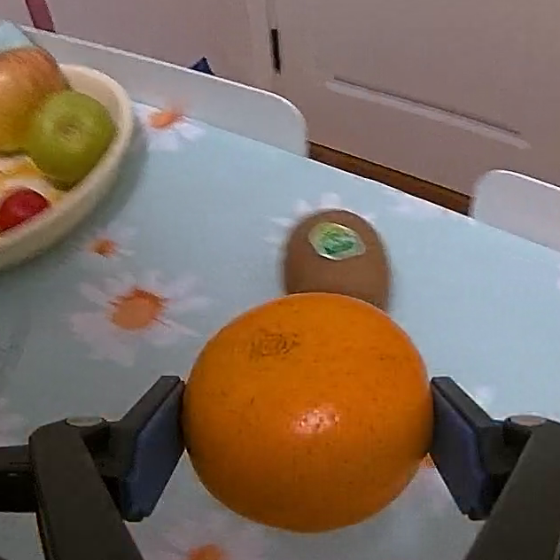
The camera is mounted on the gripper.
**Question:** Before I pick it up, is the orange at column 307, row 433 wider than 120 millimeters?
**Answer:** Nope.

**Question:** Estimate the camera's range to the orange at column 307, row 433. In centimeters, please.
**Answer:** 11.4

